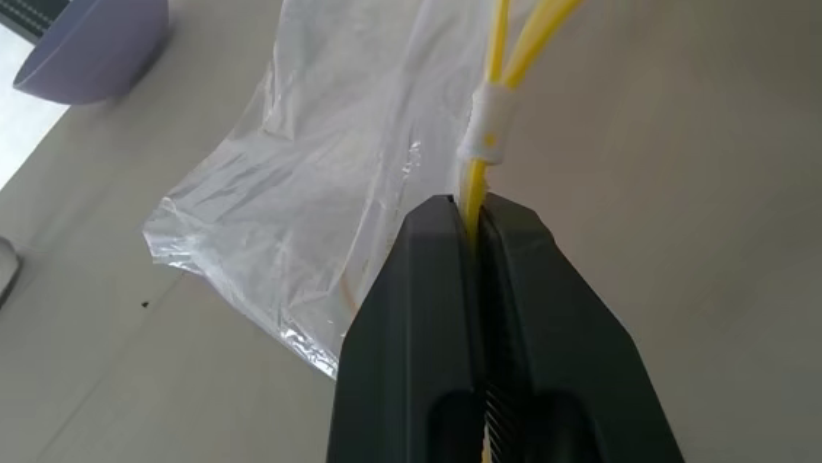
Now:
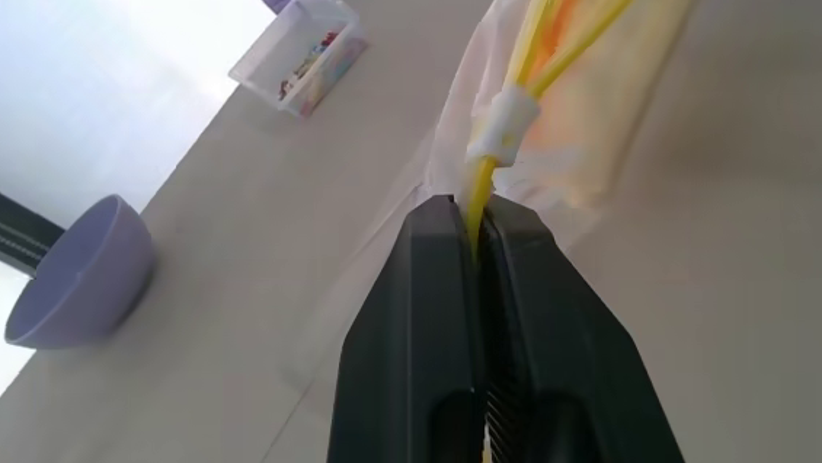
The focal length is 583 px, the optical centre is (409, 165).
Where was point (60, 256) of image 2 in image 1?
[73, 15]
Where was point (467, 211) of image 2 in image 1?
on the gripper
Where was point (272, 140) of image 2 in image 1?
out of view
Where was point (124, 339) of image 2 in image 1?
[134, 97]
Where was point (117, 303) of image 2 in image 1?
[127, 59]
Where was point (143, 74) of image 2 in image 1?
out of view
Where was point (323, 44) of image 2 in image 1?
out of view
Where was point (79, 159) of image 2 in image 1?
out of view
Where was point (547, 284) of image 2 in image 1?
on the gripper
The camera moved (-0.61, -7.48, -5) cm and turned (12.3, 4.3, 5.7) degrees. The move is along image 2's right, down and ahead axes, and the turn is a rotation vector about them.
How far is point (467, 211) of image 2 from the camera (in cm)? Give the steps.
In image 1: it moves with the camera, so can't triangulate
Depth by eye ≈ 8.6 cm
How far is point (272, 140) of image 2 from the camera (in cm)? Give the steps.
In image 1: out of view, so can't triangulate
Depth by eye ≈ 48.7 cm
